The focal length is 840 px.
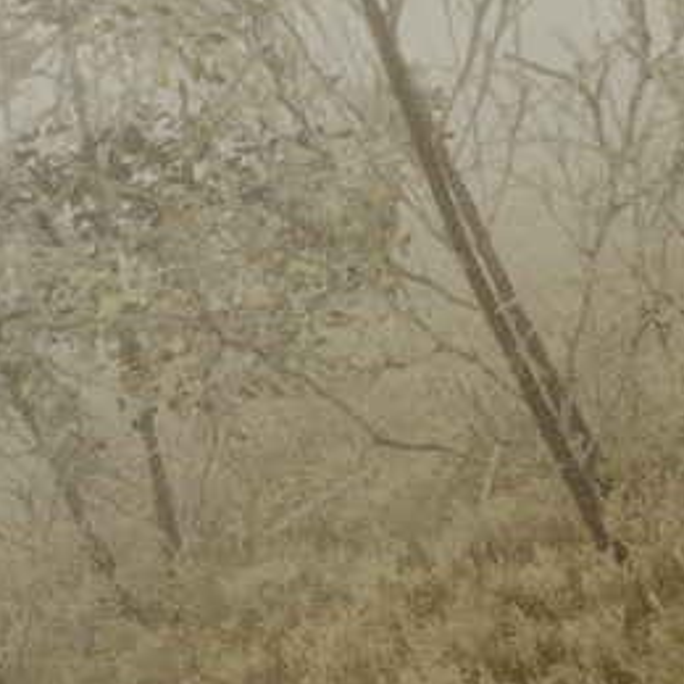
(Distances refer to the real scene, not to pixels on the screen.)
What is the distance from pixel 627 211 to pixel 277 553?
23.6ft

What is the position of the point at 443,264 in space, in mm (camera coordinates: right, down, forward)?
(1859, -1449, 14900)

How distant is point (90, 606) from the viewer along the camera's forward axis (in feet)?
26.1

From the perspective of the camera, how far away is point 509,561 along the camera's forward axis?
6.51m

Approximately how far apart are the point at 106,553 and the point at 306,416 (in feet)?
7.41

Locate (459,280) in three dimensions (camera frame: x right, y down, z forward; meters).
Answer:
(1.64, -0.90, 11.44)

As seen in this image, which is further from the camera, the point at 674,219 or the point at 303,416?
the point at 303,416

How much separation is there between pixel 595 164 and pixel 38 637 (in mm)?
11370

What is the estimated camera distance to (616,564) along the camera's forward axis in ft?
17.3

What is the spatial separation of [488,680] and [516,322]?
227cm

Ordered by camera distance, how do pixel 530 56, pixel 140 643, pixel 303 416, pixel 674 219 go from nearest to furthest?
pixel 674 219 < pixel 140 643 < pixel 303 416 < pixel 530 56

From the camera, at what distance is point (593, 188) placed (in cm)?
691

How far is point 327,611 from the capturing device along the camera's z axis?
6.61 meters

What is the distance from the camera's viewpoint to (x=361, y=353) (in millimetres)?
10418

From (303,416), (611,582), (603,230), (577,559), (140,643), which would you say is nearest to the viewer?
(603,230)

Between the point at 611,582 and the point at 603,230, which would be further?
the point at 611,582

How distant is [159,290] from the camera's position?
6946 mm

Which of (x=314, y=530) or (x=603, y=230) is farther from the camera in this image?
(x=314, y=530)

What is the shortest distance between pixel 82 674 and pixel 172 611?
1.02m

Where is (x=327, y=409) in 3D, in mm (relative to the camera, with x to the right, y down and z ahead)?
(-92, 662, 10057)

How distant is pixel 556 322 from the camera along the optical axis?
8.52 meters

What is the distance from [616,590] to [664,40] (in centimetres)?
3197

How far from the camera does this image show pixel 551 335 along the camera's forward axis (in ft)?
27.9
